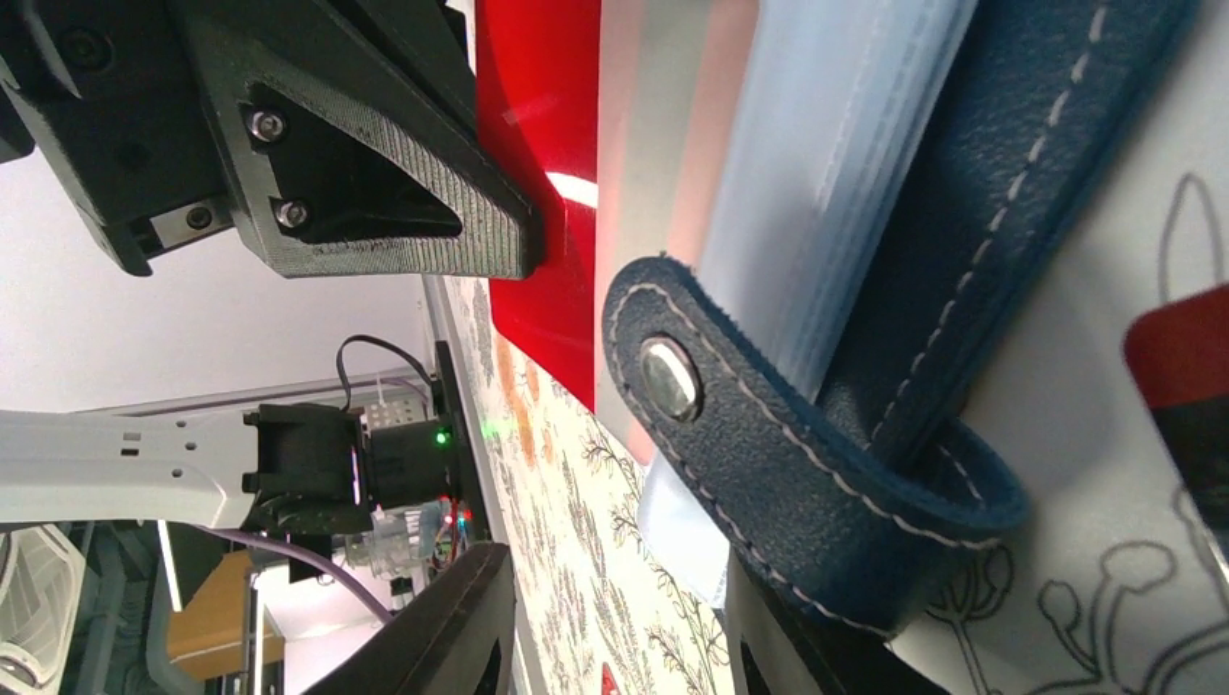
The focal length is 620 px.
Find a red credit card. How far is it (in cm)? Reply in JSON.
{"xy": [535, 44], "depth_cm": 9.5}
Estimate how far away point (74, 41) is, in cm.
10.9
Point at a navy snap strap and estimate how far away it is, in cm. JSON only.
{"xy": [855, 536], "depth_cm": 5.2}
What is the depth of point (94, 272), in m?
0.602
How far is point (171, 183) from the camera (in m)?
0.139
